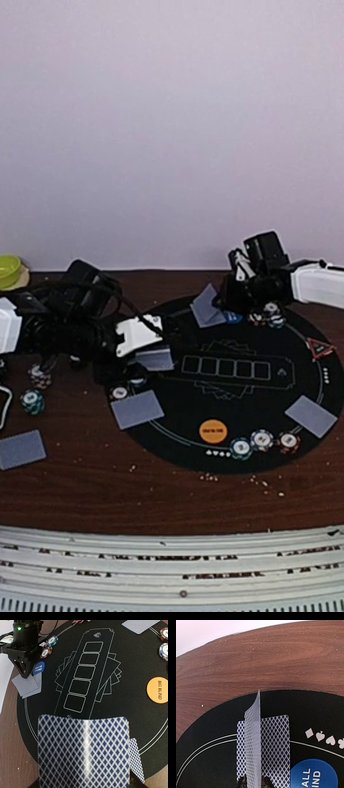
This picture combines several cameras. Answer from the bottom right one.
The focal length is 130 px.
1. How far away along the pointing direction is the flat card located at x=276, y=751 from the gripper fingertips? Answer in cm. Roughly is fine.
4 cm more.
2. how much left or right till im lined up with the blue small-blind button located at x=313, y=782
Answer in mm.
It comes to 52 mm right.
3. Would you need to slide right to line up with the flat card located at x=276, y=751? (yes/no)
yes
